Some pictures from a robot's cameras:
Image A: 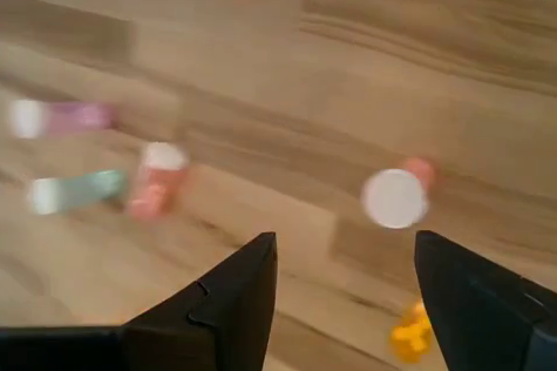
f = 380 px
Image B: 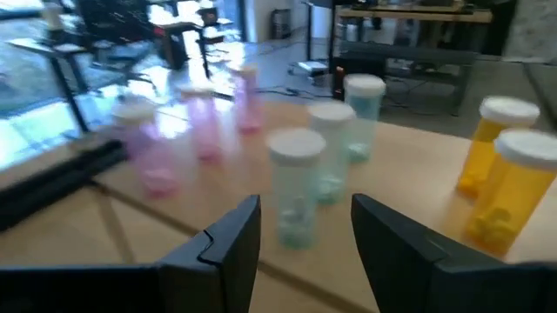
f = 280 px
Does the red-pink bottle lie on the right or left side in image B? left
